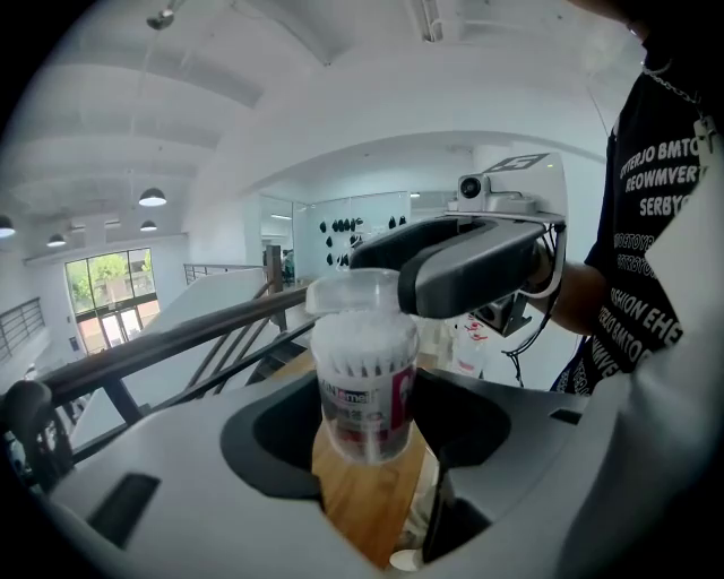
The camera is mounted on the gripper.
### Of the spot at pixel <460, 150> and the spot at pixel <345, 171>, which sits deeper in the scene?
the spot at pixel <345, 171>

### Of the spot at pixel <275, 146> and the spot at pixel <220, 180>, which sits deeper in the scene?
the spot at pixel <220, 180>

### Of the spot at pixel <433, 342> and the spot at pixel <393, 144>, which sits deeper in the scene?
the spot at pixel <433, 342>

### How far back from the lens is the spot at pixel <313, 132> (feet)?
4.5 feet

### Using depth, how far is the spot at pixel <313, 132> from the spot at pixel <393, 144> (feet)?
2.8 feet

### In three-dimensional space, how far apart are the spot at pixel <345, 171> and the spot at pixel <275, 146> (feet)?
6.2 feet

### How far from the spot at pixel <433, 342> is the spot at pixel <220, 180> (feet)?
15.0 feet

